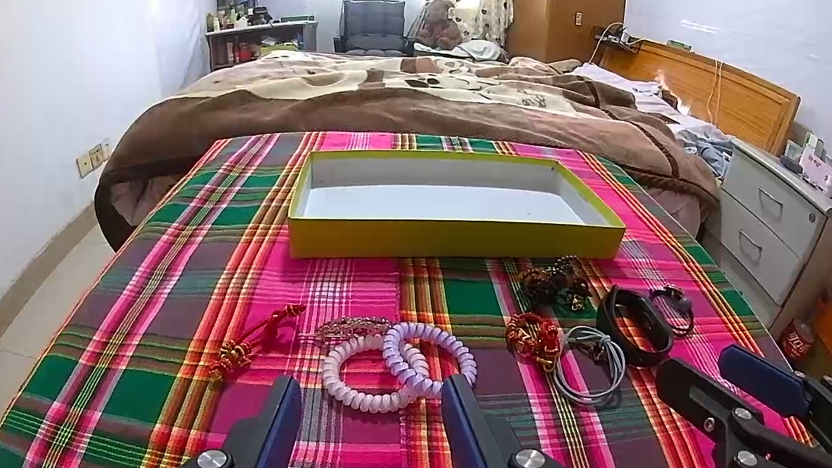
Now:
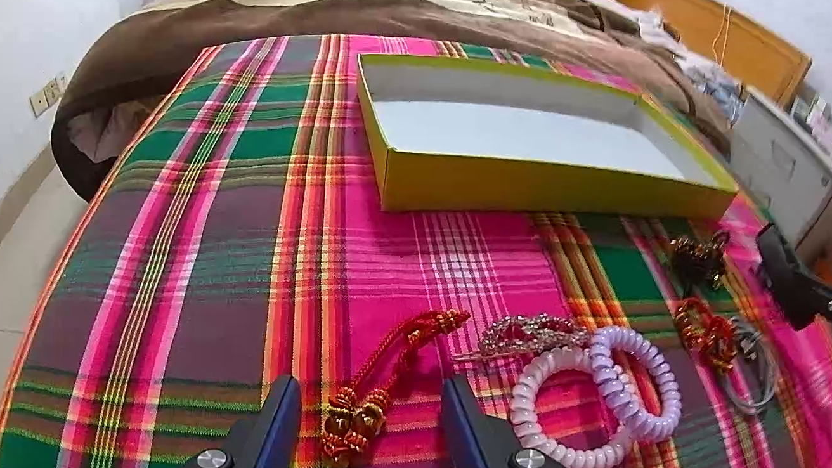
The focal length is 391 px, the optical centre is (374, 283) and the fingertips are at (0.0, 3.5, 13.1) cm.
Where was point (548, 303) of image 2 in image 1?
[384, 313]
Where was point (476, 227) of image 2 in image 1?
[351, 267]
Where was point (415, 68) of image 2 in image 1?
[360, 160]
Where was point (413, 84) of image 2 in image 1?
[356, 172]
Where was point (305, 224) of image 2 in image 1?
[243, 264]
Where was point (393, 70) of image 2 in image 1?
[339, 163]
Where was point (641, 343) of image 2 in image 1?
[446, 337]
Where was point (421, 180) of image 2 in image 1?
[316, 237]
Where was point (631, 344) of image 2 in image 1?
[435, 336]
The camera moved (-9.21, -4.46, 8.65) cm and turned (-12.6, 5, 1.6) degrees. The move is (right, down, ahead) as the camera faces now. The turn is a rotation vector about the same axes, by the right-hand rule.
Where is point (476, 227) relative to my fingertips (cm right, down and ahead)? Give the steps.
In image 1: (351, 267)
Lens distortion: small
Without the rotation = (351, 267) rotated by (12.6, -5, -1.6) degrees = (313, 179)
Parallax in x = 313 - 476 = -163 px
Pixels from centre = 313 - 374 = -61 px
Depth = (focal length * move right - pixels from centre * move ahead) / parallax = (391 * (-9.21) - (-61) * 8.65) / (-163) = (-3601.11 - (-527.65)) / (-163) = -3073.46 / (-163) = 18.9 cm
Right of the camera ~ 5.1 cm
Down from the camera ~ -2.8 cm
From the fingertips = (right, down, depth) - fingertips = (5.1, -2.8, 18.9) - (0.0, 3.5, 13.1) = (5.1, -6.3, 5.8) cm
Between the fingers? no
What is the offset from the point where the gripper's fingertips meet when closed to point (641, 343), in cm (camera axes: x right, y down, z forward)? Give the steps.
In image 1: (446, 337)
Lens distortion: too large to triangulate
Depth by eye ~ 13.7 cm
Right of the camera ~ 11.4 cm
Down from the camera ~ 2.6 cm
From the fingertips = (right, down, depth) - fingertips = (11.4, 2.6, 13.7) - (0.0, 3.5, 13.1) = (11.4, -0.9, 0.6) cm
Between the fingers? no
